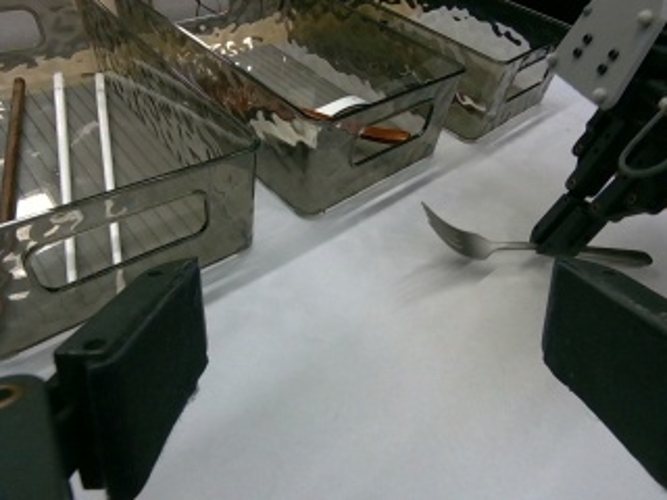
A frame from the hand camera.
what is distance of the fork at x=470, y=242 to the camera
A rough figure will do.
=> 29 centimeters
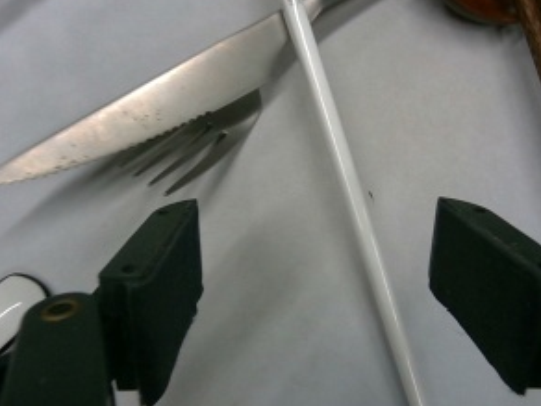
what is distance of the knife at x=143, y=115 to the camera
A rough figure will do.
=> 13 centimeters
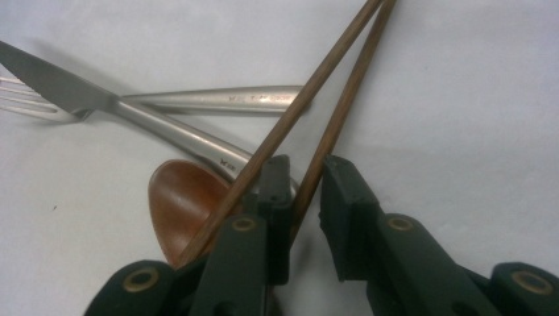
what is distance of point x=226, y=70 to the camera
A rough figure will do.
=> 14 centimeters
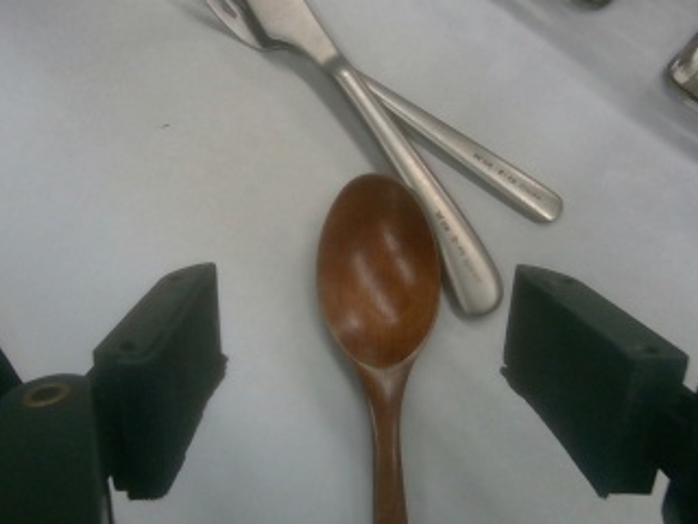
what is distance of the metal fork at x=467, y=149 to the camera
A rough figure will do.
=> 19 centimeters
